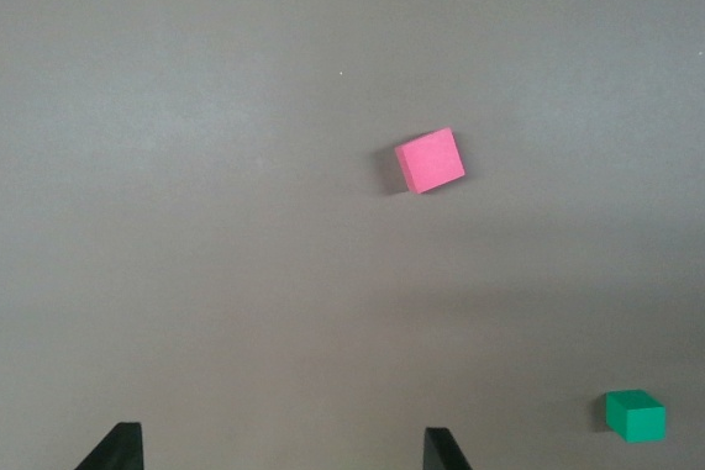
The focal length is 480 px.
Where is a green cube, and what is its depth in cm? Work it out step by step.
Pixel: (634, 416)
Edges: (634, 390), (634, 442)
Size in pixels = 442 − 390 = 52 px
Real size ≈ 7.1 cm
Distance from the camera = focal length × real size ÷ size in pixels = 480 × 7.1 ÷ 52 = 65.5 cm
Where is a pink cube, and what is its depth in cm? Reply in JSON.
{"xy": [430, 160], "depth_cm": 55.8}
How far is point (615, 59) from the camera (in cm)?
57.8
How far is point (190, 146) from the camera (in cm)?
62.1
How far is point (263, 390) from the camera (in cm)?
69.6
